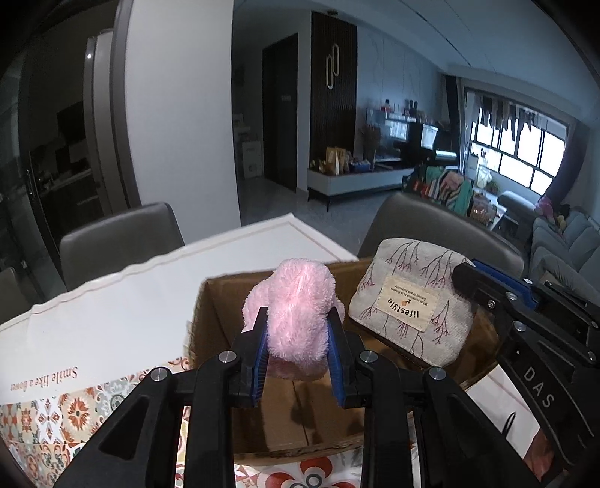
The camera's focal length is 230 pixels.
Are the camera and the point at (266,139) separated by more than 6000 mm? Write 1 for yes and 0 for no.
0
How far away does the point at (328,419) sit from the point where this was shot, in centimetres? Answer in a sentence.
The point at (328,419) appears at a camera distance of 21.4 cm.
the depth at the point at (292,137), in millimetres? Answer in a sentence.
Looking through the camera, the point at (292,137) is about 2591 mm away.
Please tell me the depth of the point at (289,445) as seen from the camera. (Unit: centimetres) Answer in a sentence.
The point at (289,445) is at a depth of 18.7 cm.
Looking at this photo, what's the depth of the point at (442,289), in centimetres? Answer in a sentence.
The estimated depth of the point at (442,289) from the camera is 13.9 cm.
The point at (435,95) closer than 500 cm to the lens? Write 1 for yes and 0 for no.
1
